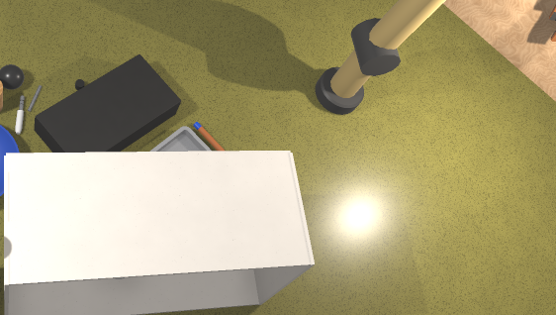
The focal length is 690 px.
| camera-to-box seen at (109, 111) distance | 44.8 inches. |
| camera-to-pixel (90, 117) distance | 44.2 inches. |
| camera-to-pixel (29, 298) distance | 39.9 inches. |
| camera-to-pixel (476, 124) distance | 58.2 inches. |
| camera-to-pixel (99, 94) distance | 45.1 inches. |
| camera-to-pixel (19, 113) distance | 44.3 inches. |
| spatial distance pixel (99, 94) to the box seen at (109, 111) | 1.4 inches. |
